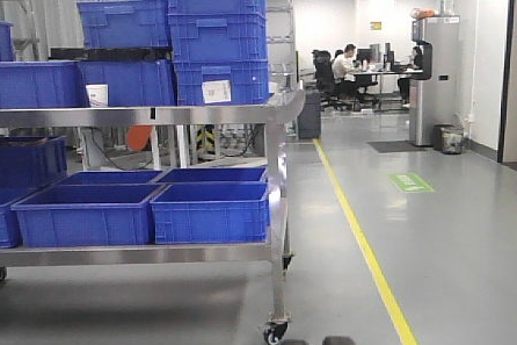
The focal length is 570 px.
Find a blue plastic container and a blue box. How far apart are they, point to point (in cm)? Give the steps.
Blue plastic container: at (131, 23), depth ≈ 197.0 cm
Blue box: at (65, 215), depth ≈ 198.2 cm
Offset across the image ≈ 69.3 cm
Depth offset = 198.2 - 197.0 = 1.2 cm
Distance = √(offset across the image² + depth offset²) = √(69.3² + 1.2²) = 69.3 cm
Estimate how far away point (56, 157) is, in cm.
244.1
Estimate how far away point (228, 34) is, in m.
1.945
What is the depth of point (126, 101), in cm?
197.1
